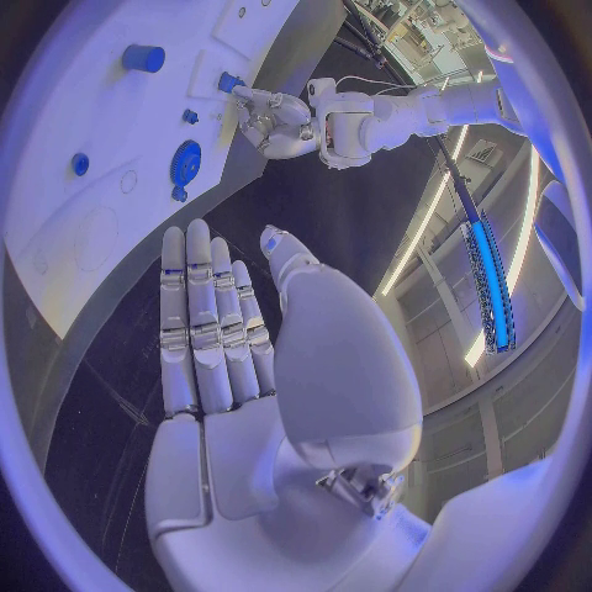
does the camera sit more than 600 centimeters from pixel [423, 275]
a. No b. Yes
a. No
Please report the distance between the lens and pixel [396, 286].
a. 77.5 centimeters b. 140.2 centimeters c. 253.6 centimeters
c. 253.6 centimeters
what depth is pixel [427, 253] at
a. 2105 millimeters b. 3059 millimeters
a. 2105 millimeters
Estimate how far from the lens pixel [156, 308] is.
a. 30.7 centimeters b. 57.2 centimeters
b. 57.2 centimeters
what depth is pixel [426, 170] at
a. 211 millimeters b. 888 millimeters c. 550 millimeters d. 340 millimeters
b. 888 millimeters
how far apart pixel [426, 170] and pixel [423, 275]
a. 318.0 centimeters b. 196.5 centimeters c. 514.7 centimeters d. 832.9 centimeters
b. 196.5 centimeters
